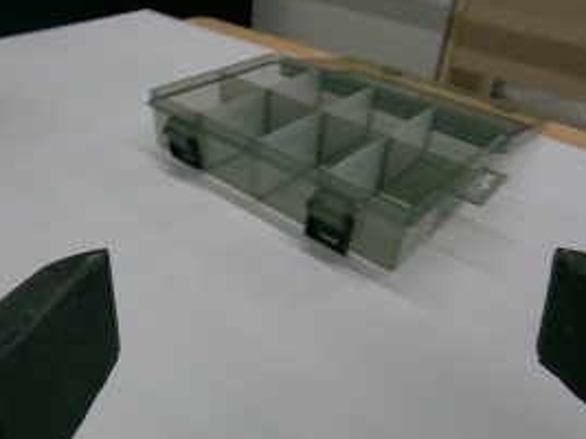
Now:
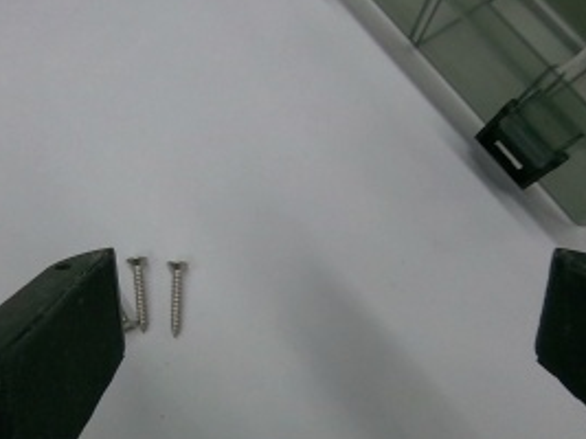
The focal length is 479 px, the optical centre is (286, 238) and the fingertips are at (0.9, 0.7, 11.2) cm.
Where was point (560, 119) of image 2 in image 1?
[339, 196]
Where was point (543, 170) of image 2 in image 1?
[345, 232]
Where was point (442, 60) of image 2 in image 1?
[278, 203]
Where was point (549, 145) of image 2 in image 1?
[337, 211]
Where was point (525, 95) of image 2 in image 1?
[316, 191]
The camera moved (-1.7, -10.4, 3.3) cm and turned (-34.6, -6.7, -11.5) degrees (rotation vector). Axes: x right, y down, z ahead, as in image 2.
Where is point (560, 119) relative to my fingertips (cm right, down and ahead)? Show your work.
Match in image 1: (339, 196)
Lens distortion: small
Without the rotation = (339, 196) rotated by (34.6, 6.7, 11.5) degrees = (468, -138)
Disparity in y = -138 − 119 = -257 px
Pixels from centre = -138 − 238 = -376 px
Depth = (focal length × move down − pixels from centre × move ahead) ÷ disparity = (479 × (-10.4) − (-376) × 3.3) ÷ (-257) = (-4981.6 − (-1240.8)) ÷ (-257) = -3740.8 ÷ (-257) = 14.6 cm
Right of the camera = (x − centre x) × depth ÷ focal length = (560 − 286) × 14.6 ÷ 479 = 8.4 cm
Down from the camera = (y − centre y) × depth ÷ focal length = (119 − 238) × 14.6 ÷ 479 = -3.6 cm
Offset = (right, down, depth) − fingertips = (8.4, -3.6, 14.6) − (0.9, 0.7, 11.2) = (7.5, -4.3, 3.4) cm
Between the fingers? no
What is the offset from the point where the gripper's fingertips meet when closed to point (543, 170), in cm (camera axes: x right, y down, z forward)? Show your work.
Match in image 1: (345, 232)
Lens distortion: small
Without the rotation = (345, 232) rotated by (34.6, 6.7, 11.5) degrees = (458, -80)
Disparity in y = -80 − 170 = -250 px
Pixels from centre = -80 − 238 = -318 px
Depth = (focal length × move down − pixels from centre × move ahead) ÷ disparity = (479 × (-10.4) − (-318) × 3.3) ÷ (-250) = (-4981.6 − (-1049.4)) ÷ (-250) = -3932.2 ÷ (-250) = 15.7 cm
Right of the camera = (x − centre x) × depth ÷ focal length = (543 − 286) × 15.7 ÷ 479 = 8.4 cm
Down from the camera = (y − centre y) × depth ÷ focal length = (170 − 238) × 15.7 ÷ 479 = -2.2 cm
Offset = (right, down, depth) − fingertips = (8.4, -2.2, 15.7) − (0.9, 0.7, 11.2) = (7.5, -2.9, 4.5) cm
Between the fingers? no
